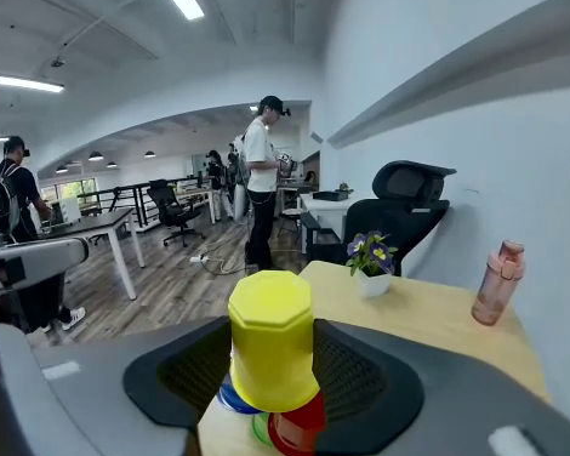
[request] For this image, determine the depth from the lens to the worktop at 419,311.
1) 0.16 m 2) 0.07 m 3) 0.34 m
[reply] 3)
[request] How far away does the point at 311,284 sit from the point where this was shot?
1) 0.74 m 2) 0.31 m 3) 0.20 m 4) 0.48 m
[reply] 4)
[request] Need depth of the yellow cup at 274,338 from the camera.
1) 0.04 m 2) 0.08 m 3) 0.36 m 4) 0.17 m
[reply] 2)
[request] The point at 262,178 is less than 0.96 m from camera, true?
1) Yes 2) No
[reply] 2)
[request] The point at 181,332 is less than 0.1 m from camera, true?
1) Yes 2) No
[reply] 1)
